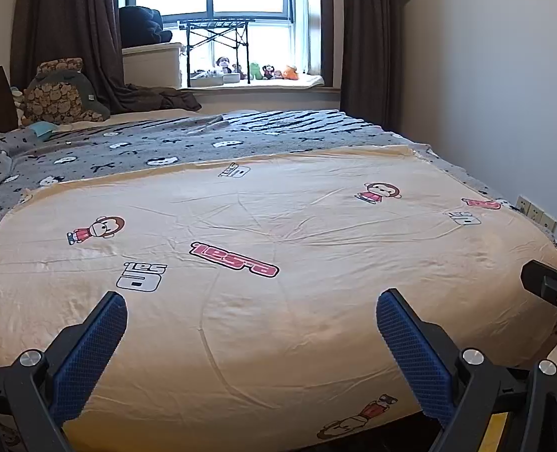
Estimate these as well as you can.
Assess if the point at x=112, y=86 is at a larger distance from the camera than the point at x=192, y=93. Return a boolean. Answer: False
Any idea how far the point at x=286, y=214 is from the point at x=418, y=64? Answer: 181 cm
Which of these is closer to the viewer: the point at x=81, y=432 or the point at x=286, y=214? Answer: The point at x=81, y=432
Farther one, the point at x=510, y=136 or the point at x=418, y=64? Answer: The point at x=418, y=64
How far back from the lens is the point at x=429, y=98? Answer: 169 cm
